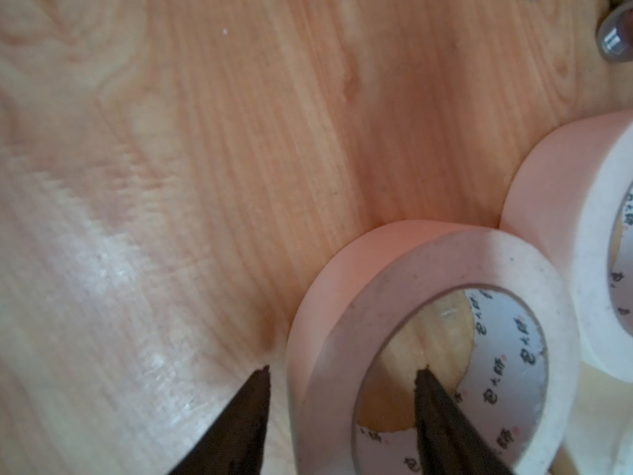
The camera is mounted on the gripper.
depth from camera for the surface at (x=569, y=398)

10.5 cm

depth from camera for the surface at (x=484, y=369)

12.4 cm

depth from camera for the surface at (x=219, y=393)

10.8 cm

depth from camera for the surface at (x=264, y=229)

10.4 cm

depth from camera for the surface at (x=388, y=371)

12.2 cm

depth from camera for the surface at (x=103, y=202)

9.4 cm

